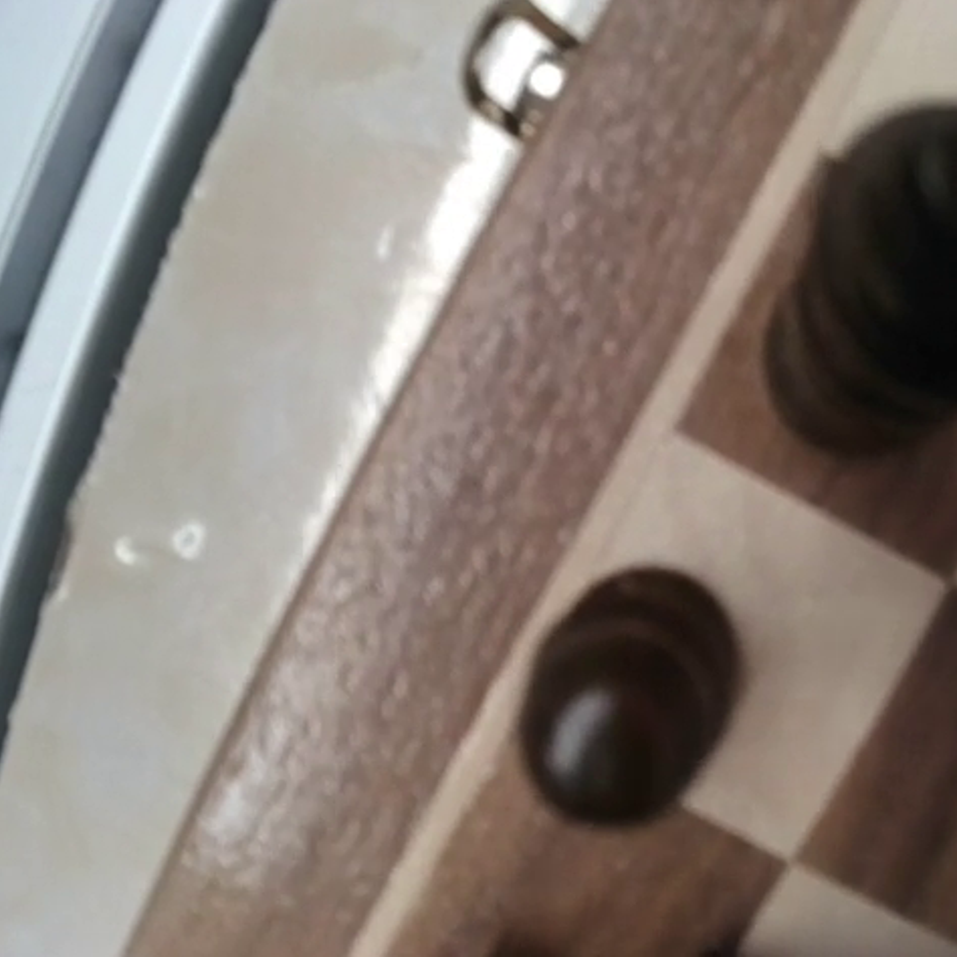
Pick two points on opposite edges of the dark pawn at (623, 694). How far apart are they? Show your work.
Real span: about 1.2 cm
Edges: (546, 643), (709, 751)
Span in the image = sqrt((709 - 546)^2 + (751 - 643)^2) = 196 px
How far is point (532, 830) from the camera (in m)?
0.10
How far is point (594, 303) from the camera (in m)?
0.10
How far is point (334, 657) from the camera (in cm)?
9.9
